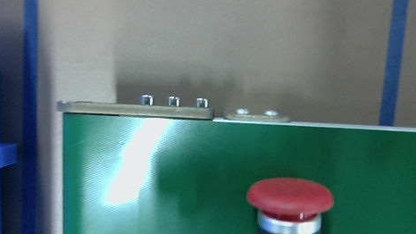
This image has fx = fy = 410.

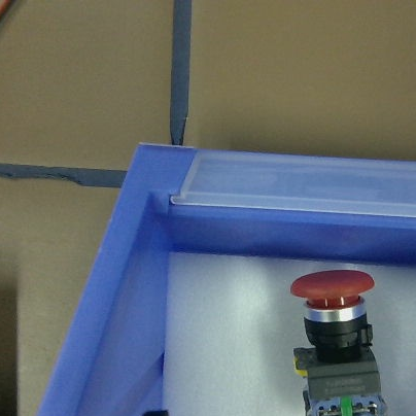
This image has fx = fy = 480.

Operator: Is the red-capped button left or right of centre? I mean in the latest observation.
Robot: Right.
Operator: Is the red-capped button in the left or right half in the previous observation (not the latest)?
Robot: Right.
